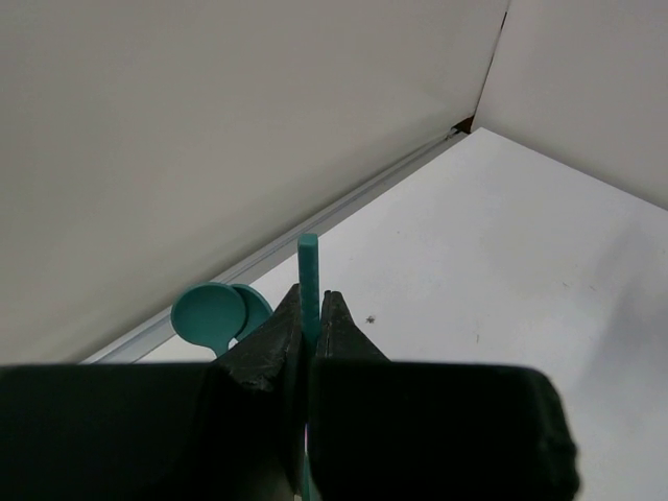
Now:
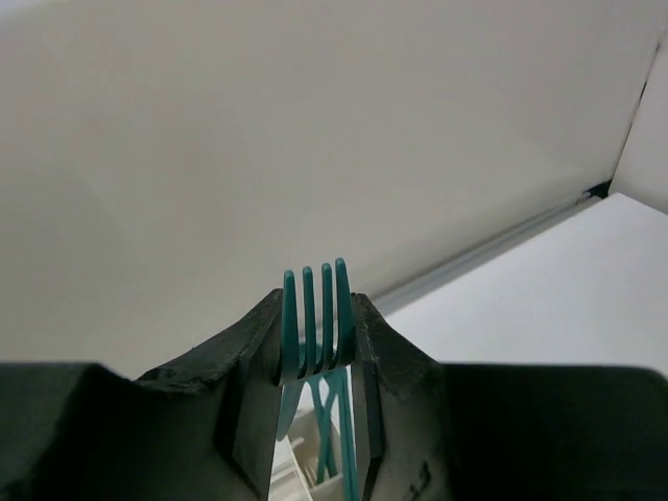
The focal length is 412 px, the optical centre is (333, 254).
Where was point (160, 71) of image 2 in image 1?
out of view
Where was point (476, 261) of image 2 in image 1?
[362, 199]
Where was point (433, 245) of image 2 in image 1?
[318, 182]
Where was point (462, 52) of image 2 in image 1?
out of view
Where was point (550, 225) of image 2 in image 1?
[427, 161]
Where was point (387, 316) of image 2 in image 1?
[275, 267]
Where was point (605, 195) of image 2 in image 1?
[469, 131]
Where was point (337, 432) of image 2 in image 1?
hidden
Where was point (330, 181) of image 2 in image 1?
[195, 80]
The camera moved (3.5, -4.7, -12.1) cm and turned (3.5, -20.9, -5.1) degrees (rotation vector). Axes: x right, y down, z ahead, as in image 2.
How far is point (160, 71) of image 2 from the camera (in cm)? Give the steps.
Match in image 1: out of view, so can't triangulate
Depth ≈ 36.8 cm
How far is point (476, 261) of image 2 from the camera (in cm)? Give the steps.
Match in image 1: (362, 199)
Lens distortion: small
Corrected for the turn = (362, 199) rotated by (-3.5, 20.9, 5.1) degrees = (528, 231)
Parallax in x = 528 - 476 = 52 px
Pixels from centre = 528 - 333 = 195 px
Depth = (focal length * move right - pixels from centre * move ahead) / parallax = (412 * 3.5 - 195 * (-12.1)) / 52 = (1442 - (-2359.5)) / 52 = 3801.5 / 52 = 73.1 cm
